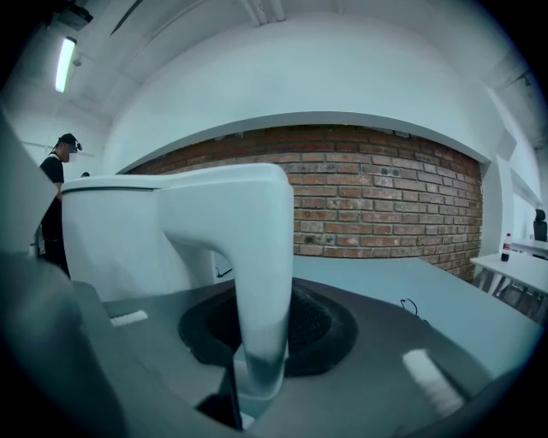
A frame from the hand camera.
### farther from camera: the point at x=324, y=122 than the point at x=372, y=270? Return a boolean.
true

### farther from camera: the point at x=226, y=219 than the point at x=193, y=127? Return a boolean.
false

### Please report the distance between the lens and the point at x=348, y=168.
The camera is 21.3 inches from the point at x=348, y=168.

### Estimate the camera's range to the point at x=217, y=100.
About 23.1 inches.

